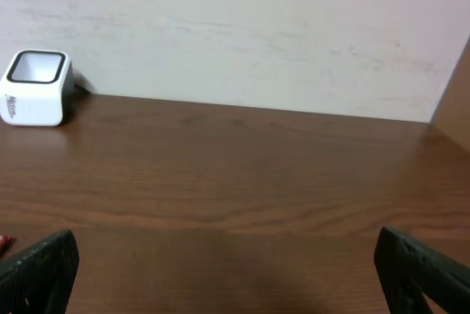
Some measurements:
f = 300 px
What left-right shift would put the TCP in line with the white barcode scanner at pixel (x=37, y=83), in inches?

left: 10.6

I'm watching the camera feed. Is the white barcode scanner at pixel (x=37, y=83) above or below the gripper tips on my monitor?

Above

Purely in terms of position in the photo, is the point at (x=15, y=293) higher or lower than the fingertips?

Lower

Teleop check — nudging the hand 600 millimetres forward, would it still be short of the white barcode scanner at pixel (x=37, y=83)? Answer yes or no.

No

